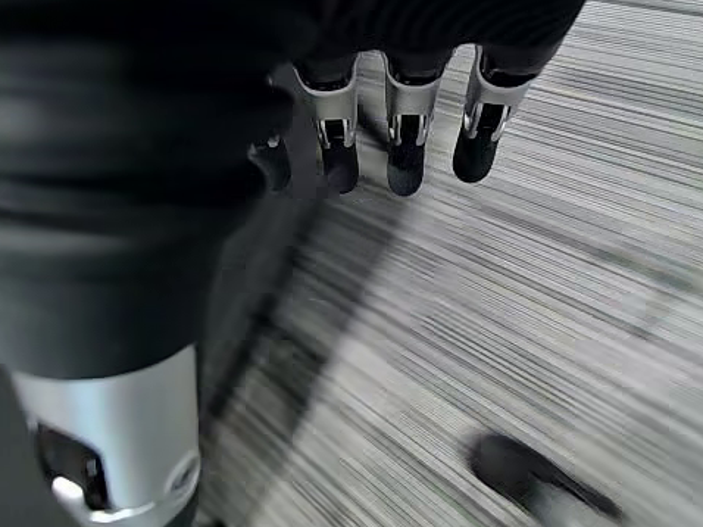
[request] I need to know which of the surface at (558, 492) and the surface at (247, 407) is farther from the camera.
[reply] Of the surface at (558, 492) and the surface at (247, 407), the one farther from the camera is the surface at (247, 407).
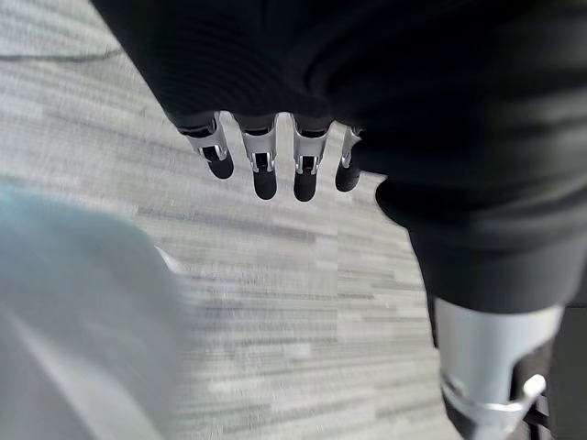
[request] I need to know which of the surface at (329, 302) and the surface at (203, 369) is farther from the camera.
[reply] Of the surface at (329, 302) and the surface at (203, 369), the one farther from the camera is the surface at (329, 302).
